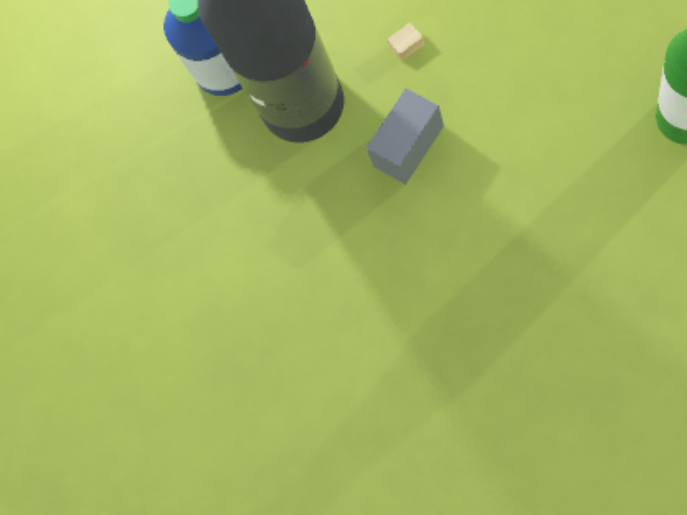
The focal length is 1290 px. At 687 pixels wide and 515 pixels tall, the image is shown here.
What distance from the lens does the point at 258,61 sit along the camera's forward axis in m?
1.125

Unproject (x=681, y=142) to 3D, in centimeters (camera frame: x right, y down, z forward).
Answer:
(33.0, -11.2, 124.0)

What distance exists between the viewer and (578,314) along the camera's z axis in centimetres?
121.5

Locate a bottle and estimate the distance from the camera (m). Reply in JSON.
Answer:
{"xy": [270, 40], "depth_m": 1.094}

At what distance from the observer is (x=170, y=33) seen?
1.245m

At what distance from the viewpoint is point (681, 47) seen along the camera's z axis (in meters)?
1.093

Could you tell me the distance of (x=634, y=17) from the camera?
128.8 cm

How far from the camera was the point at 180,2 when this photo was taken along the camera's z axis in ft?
3.975

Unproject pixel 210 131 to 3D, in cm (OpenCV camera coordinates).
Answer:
(-13.6, -13.0, 133.2)

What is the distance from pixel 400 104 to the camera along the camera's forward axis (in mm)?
1246

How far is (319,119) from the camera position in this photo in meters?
1.274
